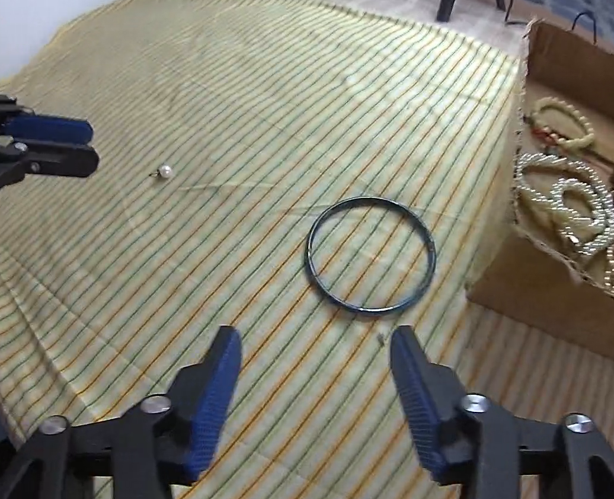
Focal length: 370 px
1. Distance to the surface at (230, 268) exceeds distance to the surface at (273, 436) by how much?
4.4 centimetres
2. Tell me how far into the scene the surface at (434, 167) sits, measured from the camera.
21.7 centimetres
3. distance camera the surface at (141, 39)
34.3 centimetres
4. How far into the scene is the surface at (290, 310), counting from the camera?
17.9 centimetres
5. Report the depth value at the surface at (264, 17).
34.3 centimetres
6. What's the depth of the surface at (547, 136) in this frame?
21.8 centimetres
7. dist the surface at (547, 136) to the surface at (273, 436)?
26.4 centimetres
